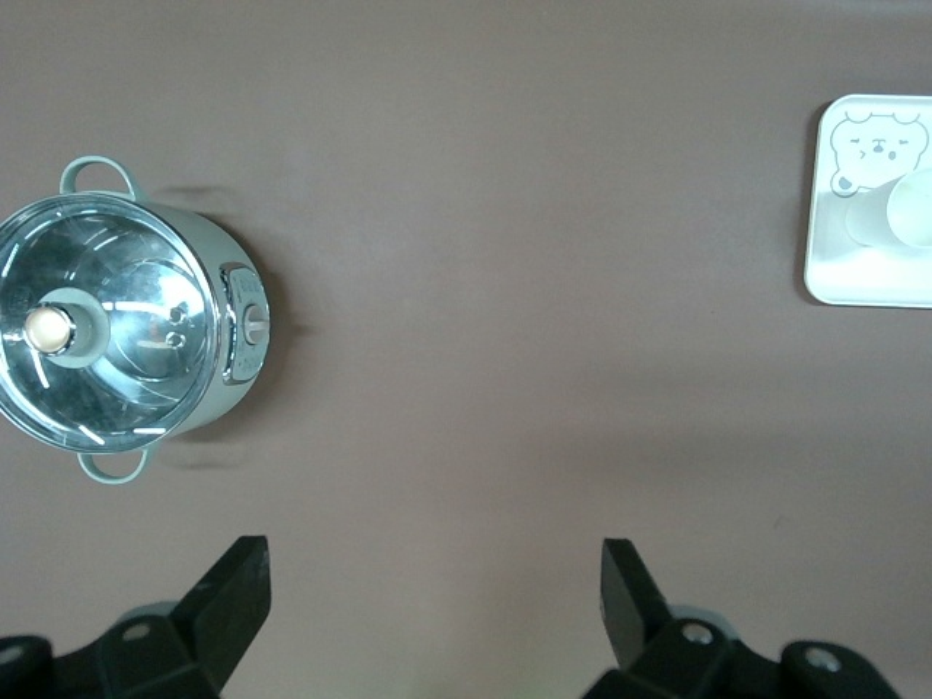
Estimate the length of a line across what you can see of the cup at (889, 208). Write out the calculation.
True size ≈ 6.2 cm
Edges: (889, 182), (889, 246)
Size in pixels = 246 - 182 = 64 px
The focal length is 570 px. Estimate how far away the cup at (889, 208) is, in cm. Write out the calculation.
Distance from the camera = focal length * true size / size in pixels = 570 * 6.2 / 64 = 55.2 cm
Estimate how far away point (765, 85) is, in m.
0.604
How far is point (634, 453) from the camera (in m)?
0.650
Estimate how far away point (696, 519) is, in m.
0.655
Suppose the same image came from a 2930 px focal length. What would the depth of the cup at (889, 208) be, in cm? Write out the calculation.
Distance from the camera = focal length * true size / size in pixels = 2930 * 6.2 / 64 = 283.8 cm
